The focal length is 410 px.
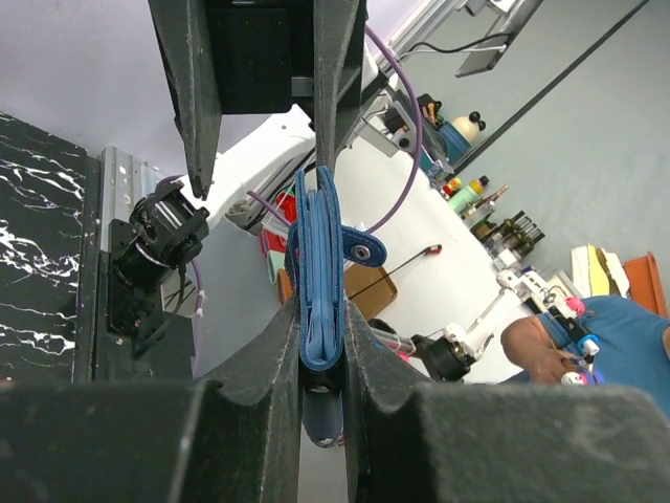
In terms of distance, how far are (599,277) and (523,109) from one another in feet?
4.575

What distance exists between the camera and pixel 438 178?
2.754 metres

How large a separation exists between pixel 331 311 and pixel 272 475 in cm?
5.3

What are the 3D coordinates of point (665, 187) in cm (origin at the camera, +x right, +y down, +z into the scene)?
(179.0, -35.9, 214.5)

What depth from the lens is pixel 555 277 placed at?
2.082 meters

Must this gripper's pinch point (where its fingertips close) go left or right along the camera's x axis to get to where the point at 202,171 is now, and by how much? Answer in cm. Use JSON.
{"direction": "left", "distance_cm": 4.6}

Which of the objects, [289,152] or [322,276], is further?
[289,152]

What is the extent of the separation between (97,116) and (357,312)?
27.71 inches

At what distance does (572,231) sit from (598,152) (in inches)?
19.96

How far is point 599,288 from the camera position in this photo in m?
1.798

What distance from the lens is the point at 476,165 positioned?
2789 millimetres

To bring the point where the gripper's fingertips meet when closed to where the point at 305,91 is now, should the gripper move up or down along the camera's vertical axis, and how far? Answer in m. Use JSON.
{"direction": "up", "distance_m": 0.106}

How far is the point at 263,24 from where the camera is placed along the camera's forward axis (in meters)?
0.189

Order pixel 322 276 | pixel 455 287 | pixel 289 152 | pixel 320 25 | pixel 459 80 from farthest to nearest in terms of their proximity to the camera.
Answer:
pixel 459 80, pixel 455 287, pixel 289 152, pixel 320 25, pixel 322 276

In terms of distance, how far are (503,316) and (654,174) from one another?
1825 millimetres

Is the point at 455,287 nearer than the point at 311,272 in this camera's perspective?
No

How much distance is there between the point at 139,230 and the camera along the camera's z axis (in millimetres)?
488

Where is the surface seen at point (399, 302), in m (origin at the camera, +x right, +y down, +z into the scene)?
(0.455, 0.299, 2.596)

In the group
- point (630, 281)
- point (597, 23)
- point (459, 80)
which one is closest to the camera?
point (630, 281)

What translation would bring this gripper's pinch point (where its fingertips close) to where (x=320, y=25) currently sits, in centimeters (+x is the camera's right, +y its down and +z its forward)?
(-0.1, -10.8, 1.1)

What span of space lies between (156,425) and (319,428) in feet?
0.318

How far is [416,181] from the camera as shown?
2818 millimetres

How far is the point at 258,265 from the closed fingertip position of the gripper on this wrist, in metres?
0.682

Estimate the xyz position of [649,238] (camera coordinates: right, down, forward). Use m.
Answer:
(1.678, -0.086, 2.108)

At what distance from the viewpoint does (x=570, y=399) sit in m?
0.033

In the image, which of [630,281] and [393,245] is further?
[393,245]

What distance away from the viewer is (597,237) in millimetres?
2244
